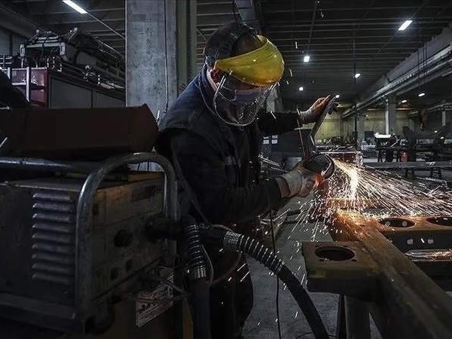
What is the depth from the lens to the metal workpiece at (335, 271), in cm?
92.9
